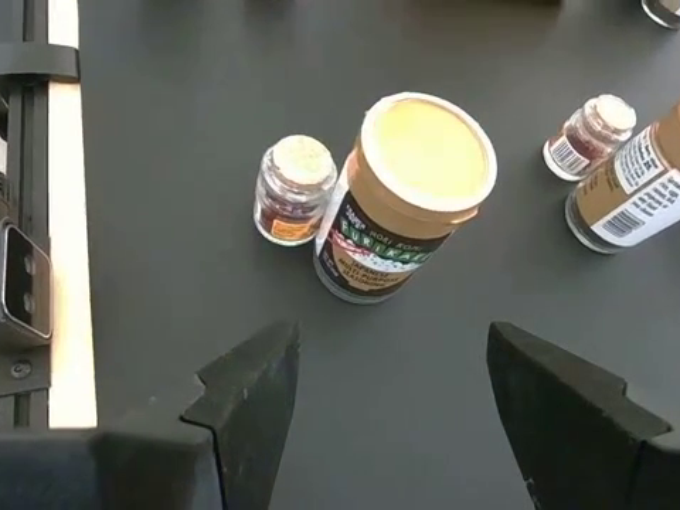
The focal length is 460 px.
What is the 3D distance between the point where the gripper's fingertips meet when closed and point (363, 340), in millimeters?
154

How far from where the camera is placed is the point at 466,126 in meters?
0.19

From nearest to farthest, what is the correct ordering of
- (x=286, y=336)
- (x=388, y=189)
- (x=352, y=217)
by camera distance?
(x=286, y=336) < (x=388, y=189) < (x=352, y=217)

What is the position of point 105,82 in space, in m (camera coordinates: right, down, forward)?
(-0.148, -0.109, 0.293)

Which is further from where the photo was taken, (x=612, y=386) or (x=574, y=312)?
(x=574, y=312)

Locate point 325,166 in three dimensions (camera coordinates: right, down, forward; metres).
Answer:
(-0.007, -0.044, 0.231)

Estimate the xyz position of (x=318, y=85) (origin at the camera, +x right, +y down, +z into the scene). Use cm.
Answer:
(-1.6, -12.3, 33.4)

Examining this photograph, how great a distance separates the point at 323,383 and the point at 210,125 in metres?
0.18

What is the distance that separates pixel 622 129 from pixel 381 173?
23.3 cm

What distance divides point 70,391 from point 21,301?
0.163 ft

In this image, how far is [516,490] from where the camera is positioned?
9.52 inches

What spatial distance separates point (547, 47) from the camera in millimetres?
423

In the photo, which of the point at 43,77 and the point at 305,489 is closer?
the point at 305,489

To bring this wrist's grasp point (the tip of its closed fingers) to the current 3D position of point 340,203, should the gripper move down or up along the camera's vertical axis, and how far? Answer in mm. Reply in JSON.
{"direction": "up", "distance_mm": 42}

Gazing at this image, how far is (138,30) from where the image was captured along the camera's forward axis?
12.50 inches

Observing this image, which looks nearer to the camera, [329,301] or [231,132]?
[329,301]

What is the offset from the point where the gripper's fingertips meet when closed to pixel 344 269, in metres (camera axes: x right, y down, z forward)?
(-0.011, -0.011, 0.126)

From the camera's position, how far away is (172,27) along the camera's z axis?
0.33 metres

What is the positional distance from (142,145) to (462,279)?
0.21 m

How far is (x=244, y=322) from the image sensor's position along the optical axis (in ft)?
0.82

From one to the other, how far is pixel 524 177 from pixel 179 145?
24.7 centimetres

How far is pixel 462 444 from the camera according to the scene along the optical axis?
0.809 feet

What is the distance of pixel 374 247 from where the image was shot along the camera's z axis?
0.679ft

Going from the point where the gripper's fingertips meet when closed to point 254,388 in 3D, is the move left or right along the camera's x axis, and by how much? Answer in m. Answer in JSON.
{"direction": "left", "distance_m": 0.027}

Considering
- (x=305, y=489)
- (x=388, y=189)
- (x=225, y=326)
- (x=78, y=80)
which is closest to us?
(x=388, y=189)

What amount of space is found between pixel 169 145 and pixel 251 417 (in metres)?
0.25

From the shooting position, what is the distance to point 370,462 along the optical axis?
232 millimetres
